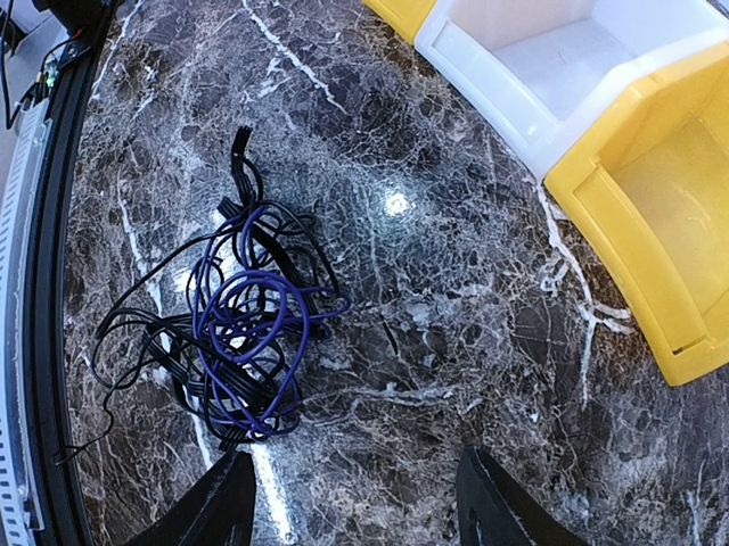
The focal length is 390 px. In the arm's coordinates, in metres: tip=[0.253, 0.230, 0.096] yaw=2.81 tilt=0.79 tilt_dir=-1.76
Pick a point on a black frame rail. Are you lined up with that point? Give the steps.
Black frame rail: pixel (46, 341)
Where the gripper would land if lowered straight down: (383, 440)
Offset right in the image ≈ -0.253 m
Offset up in the image ≈ 0.047 m
Image right, in the arm's axes = (cos(yaw), sin(yaw)) = (cos(2.81), sin(2.81)) = (-0.946, 0.326)
Image up, in the arm's axes = (-sin(yaw), cos(yaw)) = (-0.326, -0.946)
Move = offset right × image right + offset up × image up = -0.253 × (-0.946, 0.326) + 0.047 × (-0.326, -0.946) = (0.224, -0.127) m
Target = tip + move = (0.253, 0.230) + (0.224, -0.127) = (0.477, 0.103) m
Length of the move = √(0.224² + (-0.127)²) = 0.257 m
Lined up (within 0.02 m)? 0.257 ≥ 0.02, so no
